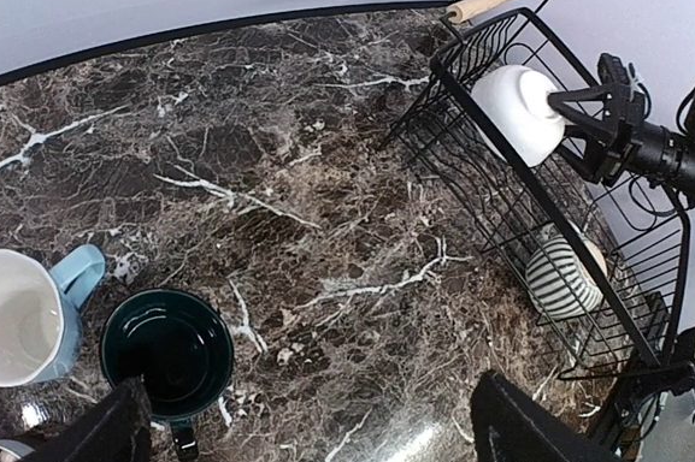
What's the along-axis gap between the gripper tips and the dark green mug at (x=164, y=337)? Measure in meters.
0.170 meters.
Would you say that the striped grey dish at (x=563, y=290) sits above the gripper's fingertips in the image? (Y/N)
Y.
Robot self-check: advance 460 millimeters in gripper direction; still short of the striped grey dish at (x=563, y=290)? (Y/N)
N.
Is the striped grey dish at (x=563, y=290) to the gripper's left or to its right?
Right.
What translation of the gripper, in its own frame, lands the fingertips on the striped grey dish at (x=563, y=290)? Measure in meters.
0.279 meters to the right, 0.173 meters down, 0.238 meters forward.
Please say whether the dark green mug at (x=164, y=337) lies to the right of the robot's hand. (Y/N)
N.
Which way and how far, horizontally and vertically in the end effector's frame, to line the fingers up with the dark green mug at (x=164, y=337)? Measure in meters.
0.117 meters to the left, 0.156 meters down.
